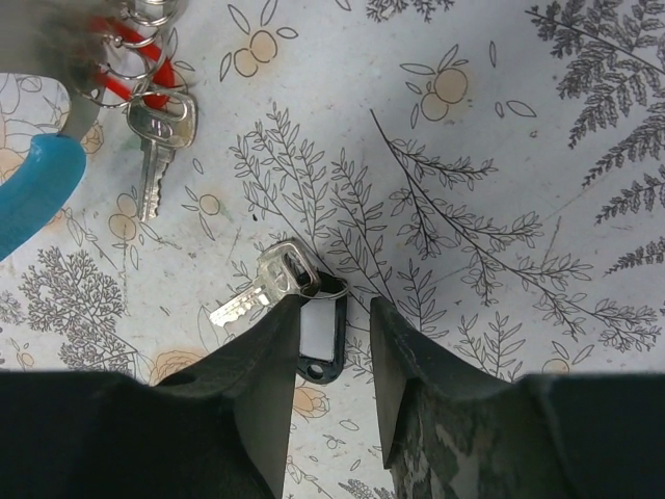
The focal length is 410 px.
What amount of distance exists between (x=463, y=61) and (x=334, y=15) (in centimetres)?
4.2

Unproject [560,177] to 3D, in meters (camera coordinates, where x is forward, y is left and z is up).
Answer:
(0.123, -0.069, 0.024)

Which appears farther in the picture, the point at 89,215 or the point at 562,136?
the point at 89,215

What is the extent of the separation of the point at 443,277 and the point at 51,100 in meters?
0.160

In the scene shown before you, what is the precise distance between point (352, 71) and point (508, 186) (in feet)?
0.199

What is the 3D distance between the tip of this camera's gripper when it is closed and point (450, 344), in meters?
0.045

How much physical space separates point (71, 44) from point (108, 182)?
5.0 cm

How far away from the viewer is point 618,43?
0.110 metres

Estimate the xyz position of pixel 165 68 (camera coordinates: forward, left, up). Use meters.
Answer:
(0.137, 0.058, 0.063)

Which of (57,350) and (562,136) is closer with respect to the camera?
(562,136)

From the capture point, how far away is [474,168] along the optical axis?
12.8cm

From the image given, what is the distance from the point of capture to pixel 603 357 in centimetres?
13.9

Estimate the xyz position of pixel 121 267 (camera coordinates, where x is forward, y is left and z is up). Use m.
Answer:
(0.171, 0.091, -0.006)

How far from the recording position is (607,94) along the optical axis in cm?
11.4

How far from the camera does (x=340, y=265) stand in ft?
0.488

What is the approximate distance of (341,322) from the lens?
156 millimetres

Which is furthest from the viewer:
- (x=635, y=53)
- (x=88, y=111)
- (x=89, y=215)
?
(x=89, y=215)

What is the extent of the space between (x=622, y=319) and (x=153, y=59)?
18.0 centimetres

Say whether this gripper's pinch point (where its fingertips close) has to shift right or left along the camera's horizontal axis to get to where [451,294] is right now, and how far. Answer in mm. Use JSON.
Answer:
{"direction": "right", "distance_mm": 41}

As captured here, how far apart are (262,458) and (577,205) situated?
11.5 cm

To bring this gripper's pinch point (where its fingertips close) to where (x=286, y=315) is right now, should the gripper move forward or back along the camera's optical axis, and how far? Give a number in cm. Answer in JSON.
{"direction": "back", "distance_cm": 3.1}

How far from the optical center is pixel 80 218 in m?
0.167

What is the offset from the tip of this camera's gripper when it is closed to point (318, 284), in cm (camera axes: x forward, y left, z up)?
(0.3, 0.6, 0.7)

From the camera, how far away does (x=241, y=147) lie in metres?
0.142

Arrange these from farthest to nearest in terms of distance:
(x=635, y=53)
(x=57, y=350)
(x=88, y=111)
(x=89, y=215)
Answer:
(x=57, y=350), (x=89, y=215), (x=88, y=111), (x=635, y=53)

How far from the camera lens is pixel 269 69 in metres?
0.131

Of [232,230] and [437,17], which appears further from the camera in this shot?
[232,230]
